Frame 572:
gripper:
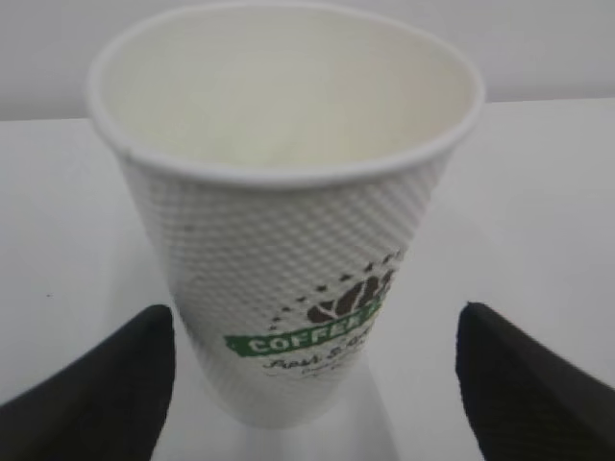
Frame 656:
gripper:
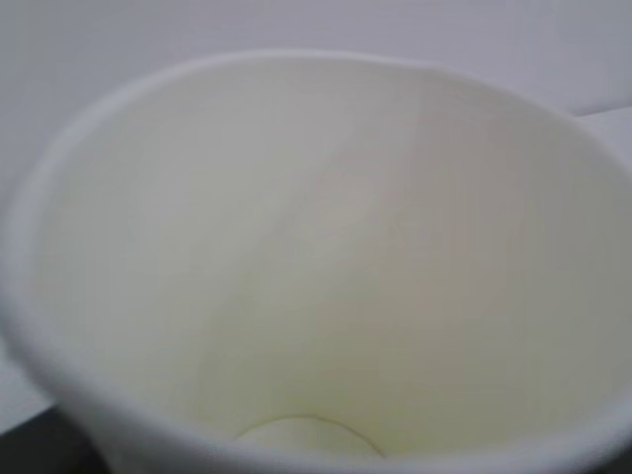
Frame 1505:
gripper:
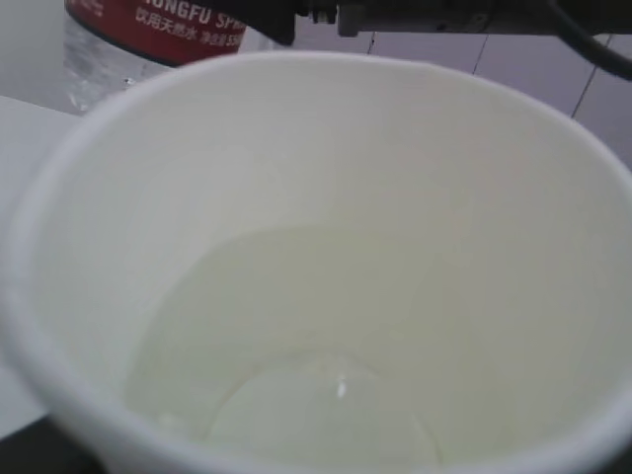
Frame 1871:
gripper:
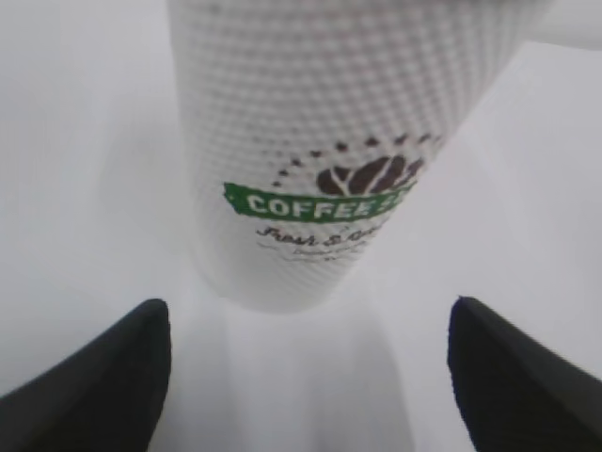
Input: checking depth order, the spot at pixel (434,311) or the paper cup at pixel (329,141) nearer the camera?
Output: Looks like the paper cup at pixel (329,141).
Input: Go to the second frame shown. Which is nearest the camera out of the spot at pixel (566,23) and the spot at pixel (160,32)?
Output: The spot at pixel (160,32), I think.
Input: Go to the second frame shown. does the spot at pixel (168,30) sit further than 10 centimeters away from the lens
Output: yes
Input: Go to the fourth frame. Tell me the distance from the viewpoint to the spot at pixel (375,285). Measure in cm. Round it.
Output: It's roughly 18 centimeters from the lens.
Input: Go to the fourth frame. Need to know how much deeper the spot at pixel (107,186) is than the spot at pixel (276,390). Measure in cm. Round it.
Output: Depth difference is 4 centimeters.
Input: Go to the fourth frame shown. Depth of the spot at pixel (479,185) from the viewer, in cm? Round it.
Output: I'd say 24 centimeters.
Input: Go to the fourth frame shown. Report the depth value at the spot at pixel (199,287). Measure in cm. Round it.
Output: It's 16 centimeters away.
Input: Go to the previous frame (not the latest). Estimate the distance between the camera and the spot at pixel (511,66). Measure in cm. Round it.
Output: 135 centimeters, roughly.
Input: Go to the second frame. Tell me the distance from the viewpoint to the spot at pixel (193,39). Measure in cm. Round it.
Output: Around 28 centimeters.
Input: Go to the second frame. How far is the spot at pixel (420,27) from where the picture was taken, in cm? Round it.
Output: The spot at pixel (420,27) sits about 38 centimeters away.
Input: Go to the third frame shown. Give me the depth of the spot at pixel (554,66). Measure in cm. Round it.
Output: 133 centimeters from the camera.
